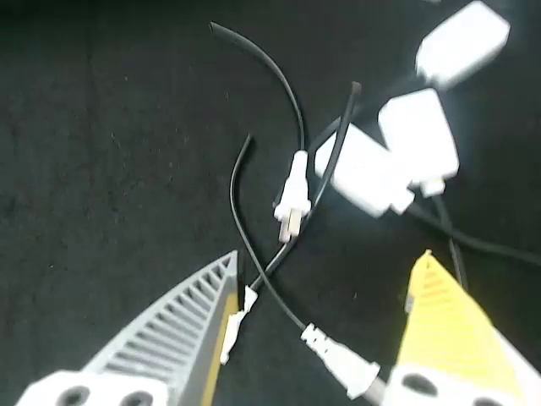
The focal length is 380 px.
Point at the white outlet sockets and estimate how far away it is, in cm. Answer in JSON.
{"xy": [419, 135], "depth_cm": 21.6}
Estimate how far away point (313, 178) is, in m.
0.232
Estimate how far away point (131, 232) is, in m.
0.228
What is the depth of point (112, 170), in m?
0.242
